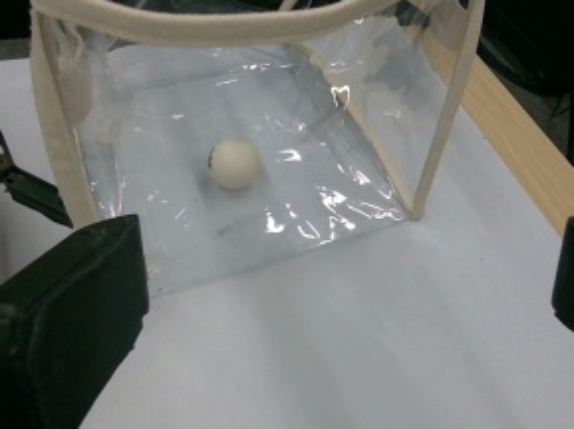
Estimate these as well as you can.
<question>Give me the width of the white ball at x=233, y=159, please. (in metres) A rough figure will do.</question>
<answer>0.04 m</answer>
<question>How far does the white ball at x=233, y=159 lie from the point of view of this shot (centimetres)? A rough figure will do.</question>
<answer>35 cm</answer>
